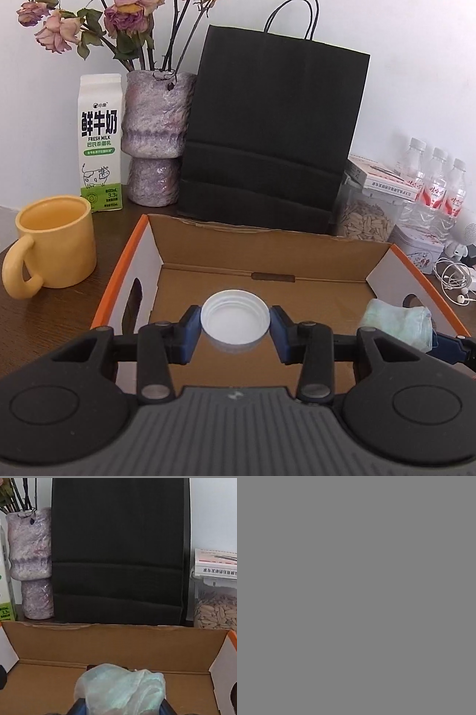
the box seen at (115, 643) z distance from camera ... 32.9 centimeters
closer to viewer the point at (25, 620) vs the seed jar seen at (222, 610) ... the seed jar seen at (222, 610)
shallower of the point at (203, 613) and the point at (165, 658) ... the point at (165, 658)
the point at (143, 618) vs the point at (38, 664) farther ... the point at (143, 618)
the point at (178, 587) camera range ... 40.3 centimeters
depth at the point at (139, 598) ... 43.8 centimeters
